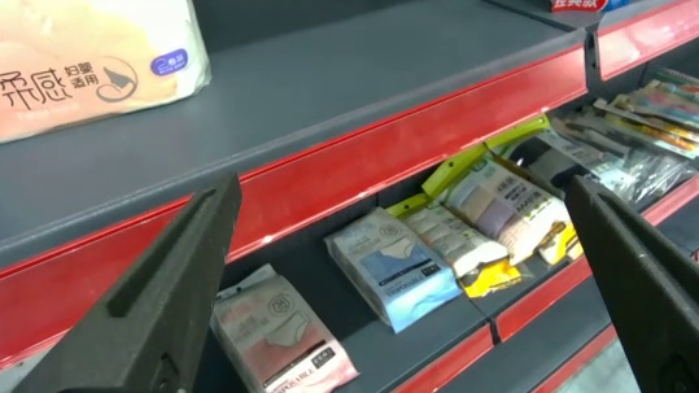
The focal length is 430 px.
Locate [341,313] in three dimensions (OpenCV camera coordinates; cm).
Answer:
(-1.1, 17.3, 63.1)

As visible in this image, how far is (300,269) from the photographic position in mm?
695

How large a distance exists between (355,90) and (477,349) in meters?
0.48

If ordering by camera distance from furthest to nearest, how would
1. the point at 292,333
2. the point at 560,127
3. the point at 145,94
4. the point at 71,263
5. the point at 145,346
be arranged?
the point at 560,127 → the point at 292,333 → the point at 145,94 → the point at 71,263 → the point at 145,346

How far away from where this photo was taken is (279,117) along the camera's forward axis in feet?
0.85

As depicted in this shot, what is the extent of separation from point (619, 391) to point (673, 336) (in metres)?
1.18

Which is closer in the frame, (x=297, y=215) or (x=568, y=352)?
(x=297, y=215)

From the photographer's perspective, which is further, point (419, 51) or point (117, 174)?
point (419, 51)

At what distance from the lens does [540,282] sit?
0.66 meters

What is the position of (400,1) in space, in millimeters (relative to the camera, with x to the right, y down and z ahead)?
(49, -187, 412)

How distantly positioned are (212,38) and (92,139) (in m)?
0.15

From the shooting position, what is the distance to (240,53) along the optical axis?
13.27 inches

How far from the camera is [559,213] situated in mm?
654

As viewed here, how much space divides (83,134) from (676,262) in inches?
11.45

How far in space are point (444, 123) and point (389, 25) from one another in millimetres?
129

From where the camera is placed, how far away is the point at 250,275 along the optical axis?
2.315ft

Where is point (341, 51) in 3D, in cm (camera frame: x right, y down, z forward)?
(-0.5, -11.1, 32.8)

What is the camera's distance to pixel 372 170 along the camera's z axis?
0.870 feet

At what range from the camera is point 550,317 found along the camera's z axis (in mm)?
1009

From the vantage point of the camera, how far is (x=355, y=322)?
61.8 cm

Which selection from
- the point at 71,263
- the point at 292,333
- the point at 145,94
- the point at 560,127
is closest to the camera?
the point at 71,263

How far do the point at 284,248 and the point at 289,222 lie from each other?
49.8cm

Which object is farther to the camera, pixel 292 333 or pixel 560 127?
pixel 560 127
